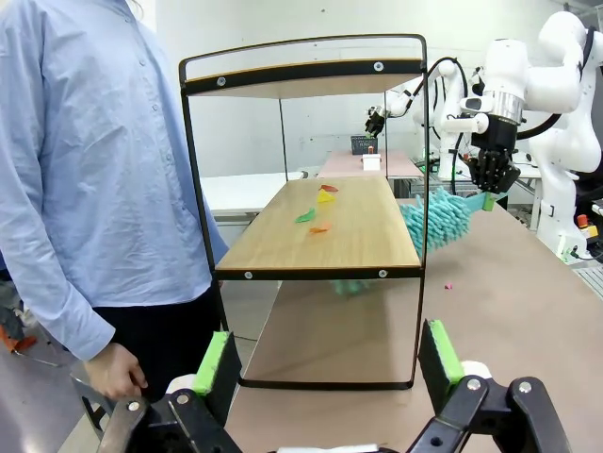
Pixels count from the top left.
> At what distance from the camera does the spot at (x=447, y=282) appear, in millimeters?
568
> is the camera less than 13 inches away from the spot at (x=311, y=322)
no
